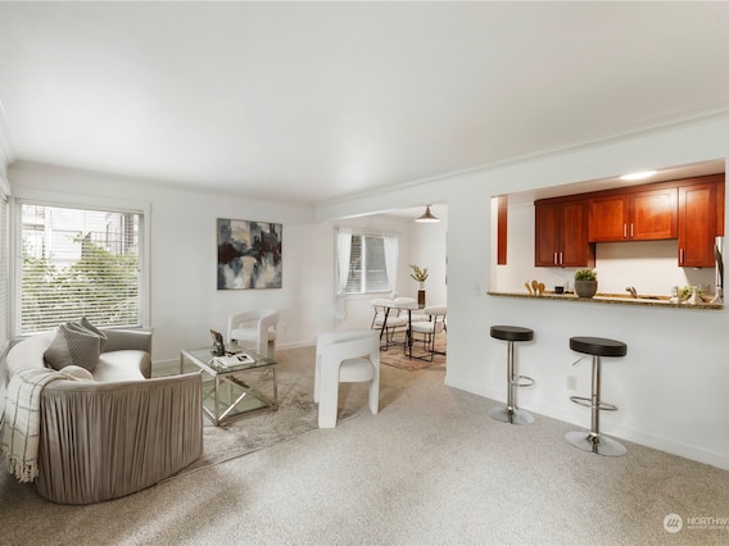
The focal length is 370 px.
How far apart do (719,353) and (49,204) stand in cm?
614

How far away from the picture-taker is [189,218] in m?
4.95

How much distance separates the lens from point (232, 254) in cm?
537

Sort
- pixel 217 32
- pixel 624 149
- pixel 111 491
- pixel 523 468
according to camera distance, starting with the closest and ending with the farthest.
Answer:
pixel 217 32 → pixel 111 491 → pixel 523 468 → pixel 624 149

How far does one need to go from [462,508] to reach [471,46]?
2400 millimetres

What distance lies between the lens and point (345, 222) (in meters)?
6.83

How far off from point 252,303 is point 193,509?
379 centimetres

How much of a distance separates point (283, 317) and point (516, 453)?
161 inches

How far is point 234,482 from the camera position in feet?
7.42

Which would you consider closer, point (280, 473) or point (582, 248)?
point (280, 473)

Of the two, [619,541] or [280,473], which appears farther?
[280,473]

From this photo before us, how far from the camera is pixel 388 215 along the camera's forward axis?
7.55 m

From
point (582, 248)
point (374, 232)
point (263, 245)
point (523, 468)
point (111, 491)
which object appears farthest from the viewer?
point (374, 232)

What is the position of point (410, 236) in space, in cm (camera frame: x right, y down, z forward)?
(96, -79, 809)

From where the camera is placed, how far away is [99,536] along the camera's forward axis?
69.6 inches

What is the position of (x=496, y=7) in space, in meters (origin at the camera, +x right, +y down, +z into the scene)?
(0.53, -1.08, 1.54)

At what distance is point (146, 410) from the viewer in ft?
6.92

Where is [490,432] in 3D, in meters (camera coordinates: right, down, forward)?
(1.03, 1.30, 3.11)

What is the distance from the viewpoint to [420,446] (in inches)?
110

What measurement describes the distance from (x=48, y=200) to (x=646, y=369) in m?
5.88

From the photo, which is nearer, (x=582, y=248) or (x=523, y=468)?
(x=523, y=468)

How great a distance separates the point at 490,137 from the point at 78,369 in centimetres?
343

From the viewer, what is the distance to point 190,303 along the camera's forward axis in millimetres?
4966
